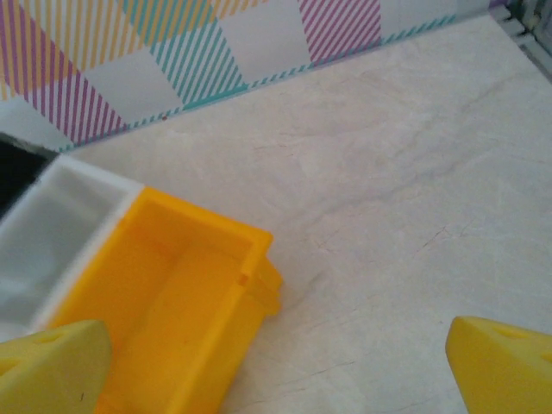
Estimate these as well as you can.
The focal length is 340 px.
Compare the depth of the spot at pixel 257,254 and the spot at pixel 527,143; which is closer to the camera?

The spot at pixel 257,254

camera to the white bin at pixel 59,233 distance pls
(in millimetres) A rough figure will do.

333 millimeters

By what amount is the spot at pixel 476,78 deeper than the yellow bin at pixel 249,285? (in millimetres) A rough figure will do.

122 millimeters

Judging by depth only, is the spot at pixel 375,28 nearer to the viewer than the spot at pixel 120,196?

No

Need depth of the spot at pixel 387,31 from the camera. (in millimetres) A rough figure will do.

400 millimeters

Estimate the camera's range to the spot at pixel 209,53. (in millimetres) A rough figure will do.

393 millimeters

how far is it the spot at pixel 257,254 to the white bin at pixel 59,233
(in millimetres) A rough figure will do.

234 millimeters

